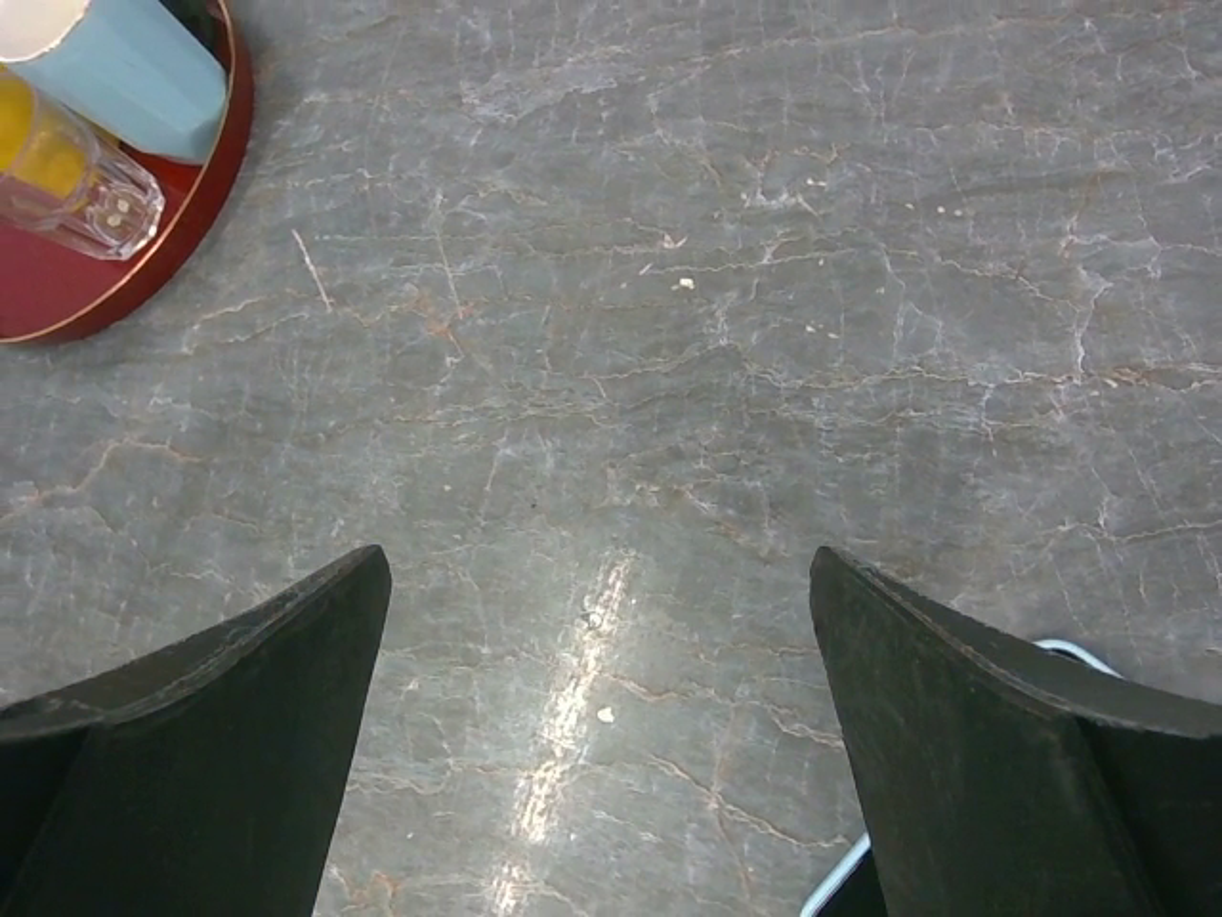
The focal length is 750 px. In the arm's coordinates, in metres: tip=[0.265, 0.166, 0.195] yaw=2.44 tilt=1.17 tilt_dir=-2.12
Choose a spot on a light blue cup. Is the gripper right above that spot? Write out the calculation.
Light blue cup: at (121, 62)
Where the gripper would land: (746, 622)
Error right in the image ≈ -0.307 m
Error up in the image ≈ 0.301 m
Image right, in the arm's axes = (cos(yaw), sin(yaw)) = (cos(2.44), sin(2.44)) = (-0.764, 0.645)
Image up, in the arm's axes = (-sin(yaw), cos(yaw)) = (-0.645, -0.764)
Move = error right × image right + error up × image up = -0.307 × (-0.764, 0.645) + 0.301 × (-0.645, -0.764) = (0.040, -0.428) m
New position = tip + move = (0.265, 0.166) + (0.040, -0.428) = (0.305, -0.262) m
Distance to move = √(0.040² + (-0.428)²) = 0.430 m
Lined up (within 0.02 m)? 0.430 ≥ 0.02, so no
